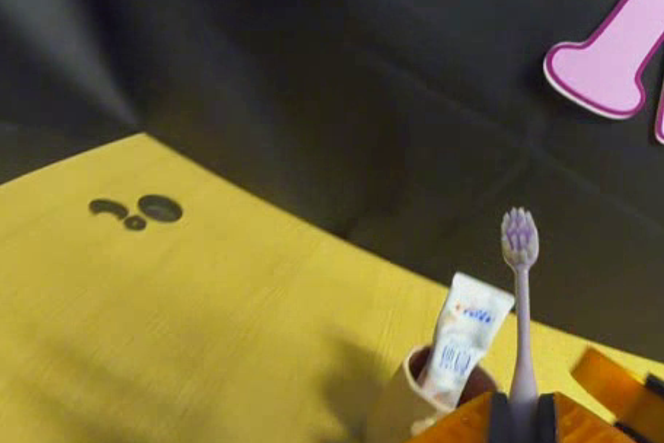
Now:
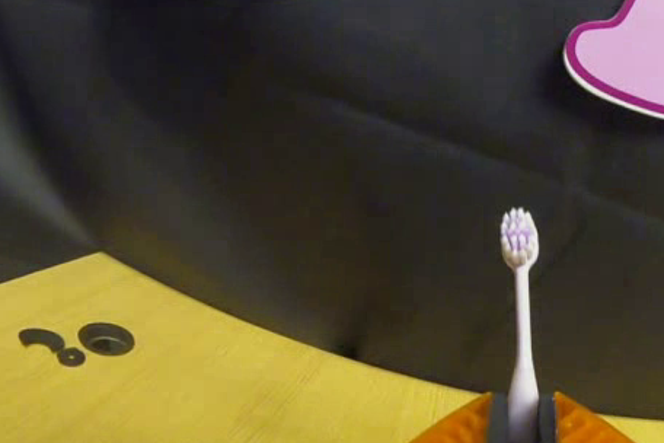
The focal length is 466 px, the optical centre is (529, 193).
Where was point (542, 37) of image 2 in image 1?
[532, 46]
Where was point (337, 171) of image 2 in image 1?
[371, 106]
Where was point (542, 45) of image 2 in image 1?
[530, 52]
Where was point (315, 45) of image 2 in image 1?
[376, 20]
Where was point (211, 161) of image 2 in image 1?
[275, 83]
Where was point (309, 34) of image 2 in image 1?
[374, 11]
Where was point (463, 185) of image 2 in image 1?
[459, 132]
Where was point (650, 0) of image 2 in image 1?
[613, 33]
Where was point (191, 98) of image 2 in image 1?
[269, 35]
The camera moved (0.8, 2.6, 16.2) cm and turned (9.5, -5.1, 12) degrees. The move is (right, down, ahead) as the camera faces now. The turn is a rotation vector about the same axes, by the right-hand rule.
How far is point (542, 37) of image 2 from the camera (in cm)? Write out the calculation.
Same point in image 1: (532, 46)
Lens distortion: too large to triangulate
Estimated depth ≈ 29.6 cm
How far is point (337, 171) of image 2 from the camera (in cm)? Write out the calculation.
Same point in image 1: (371, 106)
Lens distortion: too large to triangulate
Estimated depth ≈ 32.3 cm
